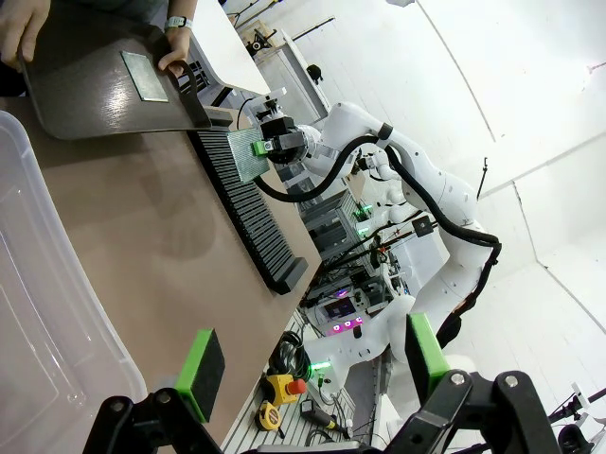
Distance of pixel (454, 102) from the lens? 12.3 ft.
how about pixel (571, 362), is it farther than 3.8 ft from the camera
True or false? True.
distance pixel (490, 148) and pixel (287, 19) 10.1 ft.
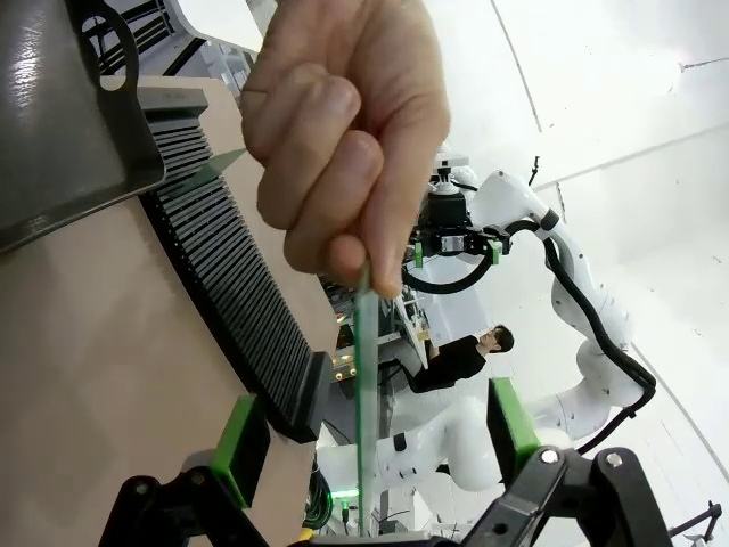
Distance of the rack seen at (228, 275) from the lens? 1.6 ft.
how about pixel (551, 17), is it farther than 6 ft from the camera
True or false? True.
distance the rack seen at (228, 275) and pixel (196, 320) 0.3 ft.
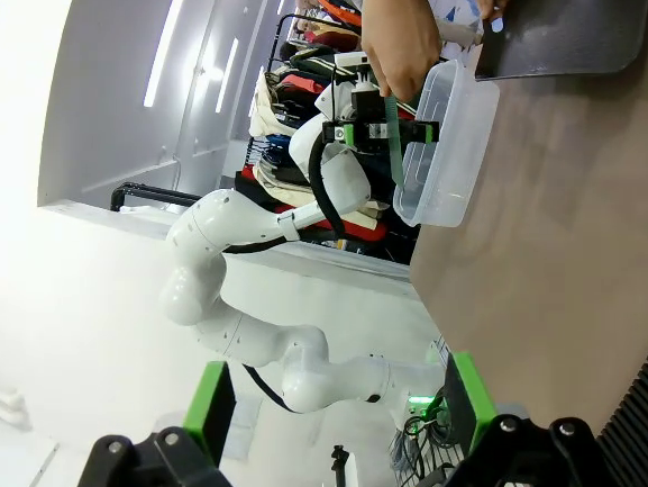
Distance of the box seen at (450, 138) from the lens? 2.2 ft.
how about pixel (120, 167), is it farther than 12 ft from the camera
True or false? False.
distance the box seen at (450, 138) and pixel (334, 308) 4.7 ft.
